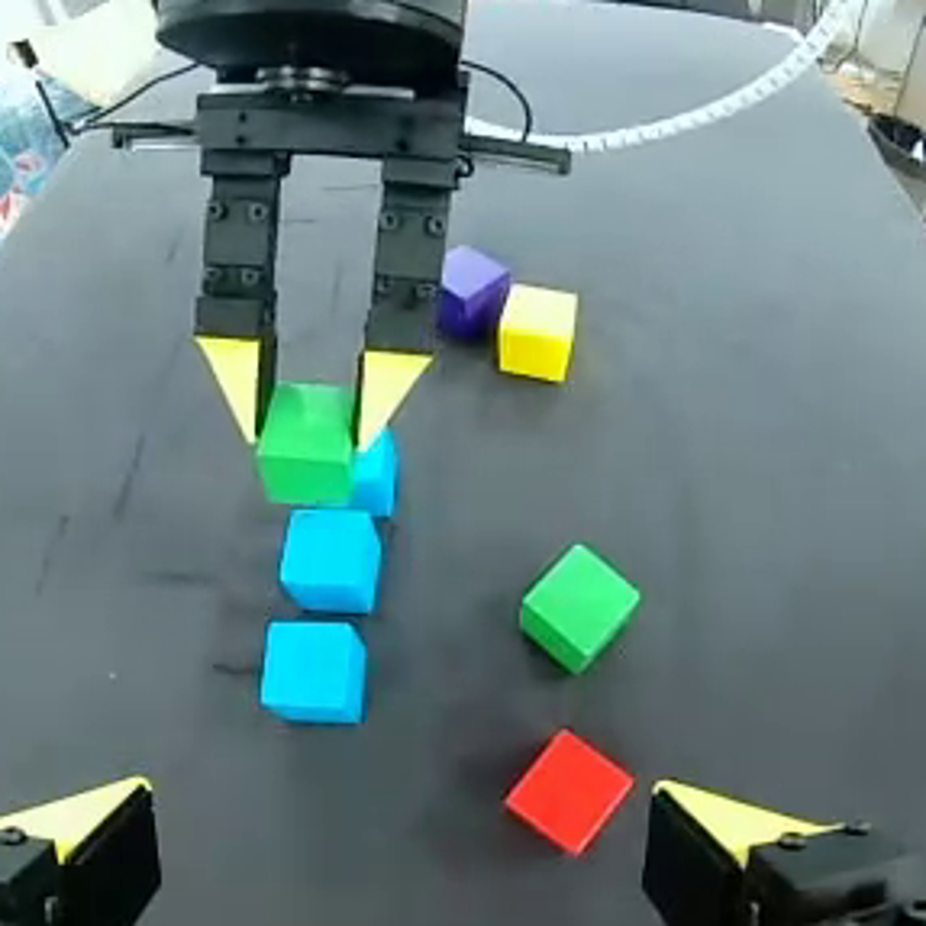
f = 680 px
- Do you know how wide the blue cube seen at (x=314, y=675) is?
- 0.035 m
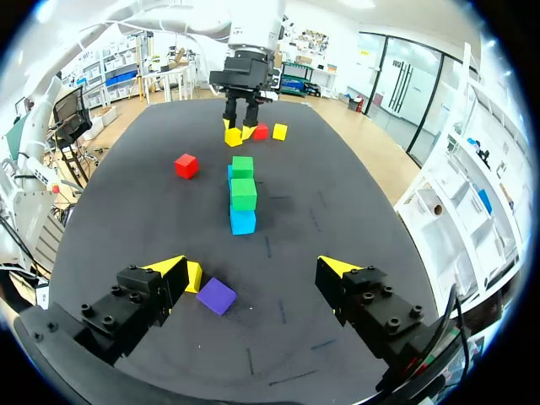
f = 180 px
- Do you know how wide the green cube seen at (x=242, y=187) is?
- 0.030 m
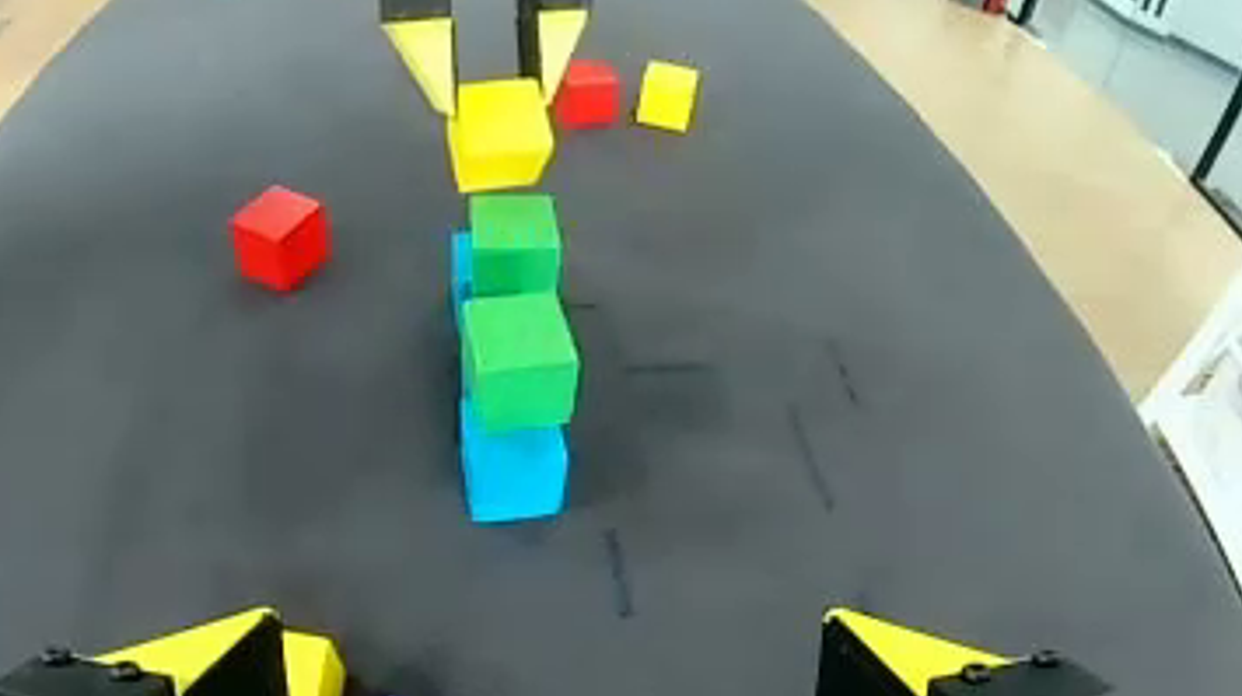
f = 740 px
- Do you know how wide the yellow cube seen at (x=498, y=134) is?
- 0.036 m
